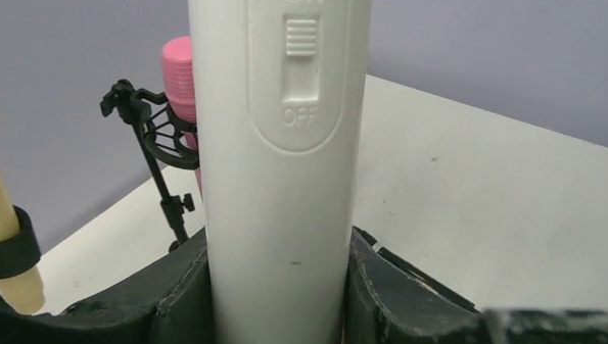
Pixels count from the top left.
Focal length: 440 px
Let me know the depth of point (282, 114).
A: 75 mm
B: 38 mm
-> A
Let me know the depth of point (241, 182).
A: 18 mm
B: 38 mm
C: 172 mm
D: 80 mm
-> D
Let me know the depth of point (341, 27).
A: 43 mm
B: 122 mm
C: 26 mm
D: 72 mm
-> D
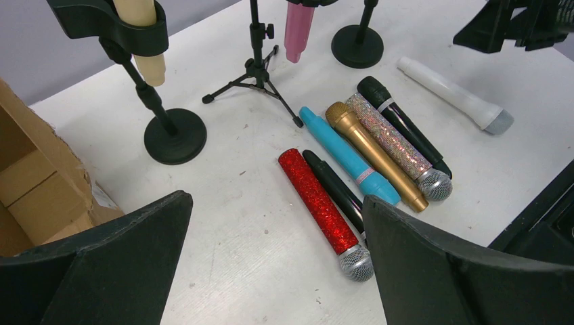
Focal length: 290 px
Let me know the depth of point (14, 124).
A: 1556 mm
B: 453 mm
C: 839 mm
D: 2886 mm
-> B
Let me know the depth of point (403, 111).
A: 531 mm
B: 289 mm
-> A
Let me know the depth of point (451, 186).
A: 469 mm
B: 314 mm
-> A
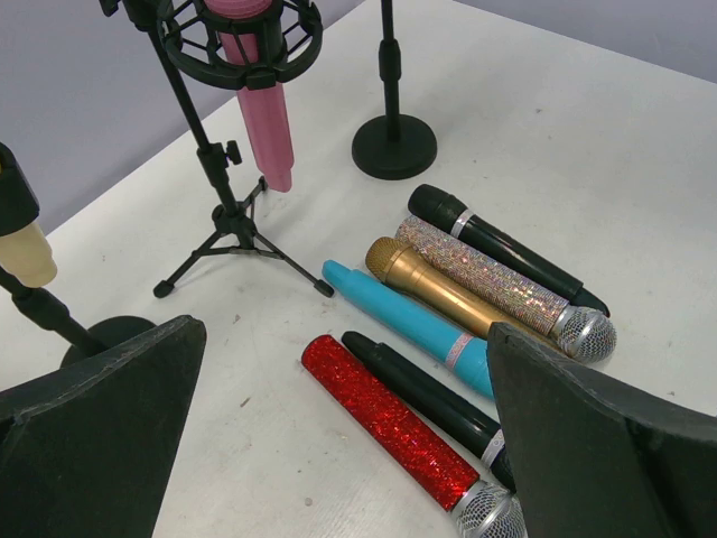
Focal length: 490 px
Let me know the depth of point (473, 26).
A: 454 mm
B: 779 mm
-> B
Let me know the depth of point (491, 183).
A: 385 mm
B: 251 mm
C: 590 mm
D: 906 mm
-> C
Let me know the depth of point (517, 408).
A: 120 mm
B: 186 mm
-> A
